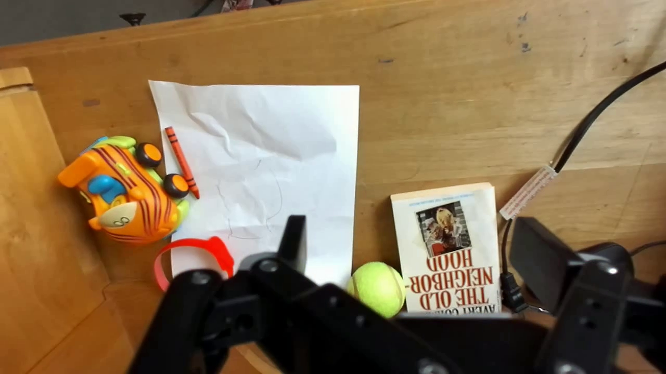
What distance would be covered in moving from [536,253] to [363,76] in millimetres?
278

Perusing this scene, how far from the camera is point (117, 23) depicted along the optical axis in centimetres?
109.4

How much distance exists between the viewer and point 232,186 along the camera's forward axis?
431 mm

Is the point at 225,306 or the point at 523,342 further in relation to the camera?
the point at 225,306

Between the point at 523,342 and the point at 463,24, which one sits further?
the point at 463,24

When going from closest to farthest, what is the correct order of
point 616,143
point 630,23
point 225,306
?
point 225,306, point 630,23, point 616,143

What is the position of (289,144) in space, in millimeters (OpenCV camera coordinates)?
(-49, -46, 403)

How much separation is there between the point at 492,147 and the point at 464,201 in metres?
0.06

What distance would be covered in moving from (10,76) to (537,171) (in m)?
0.55

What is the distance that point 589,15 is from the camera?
1.125 ft

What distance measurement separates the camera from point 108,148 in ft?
1.27

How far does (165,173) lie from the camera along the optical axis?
0.44m

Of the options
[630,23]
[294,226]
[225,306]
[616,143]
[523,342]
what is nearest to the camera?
[523,342]

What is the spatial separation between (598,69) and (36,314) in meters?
0.60

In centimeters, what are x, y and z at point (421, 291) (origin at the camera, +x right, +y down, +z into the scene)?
(9.8, 11.7, 43.3)

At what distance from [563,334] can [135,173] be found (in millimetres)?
408

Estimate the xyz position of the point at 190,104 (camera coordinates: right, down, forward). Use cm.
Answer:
(-15.2, -8.7, 39.8)

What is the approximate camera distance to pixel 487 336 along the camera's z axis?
0.293 feet

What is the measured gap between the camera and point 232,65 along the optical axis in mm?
385

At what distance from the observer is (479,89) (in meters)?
0.37

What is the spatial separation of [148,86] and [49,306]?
0.843 feet

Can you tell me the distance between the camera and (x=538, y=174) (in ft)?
1.26

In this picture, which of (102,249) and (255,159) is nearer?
(255,159)
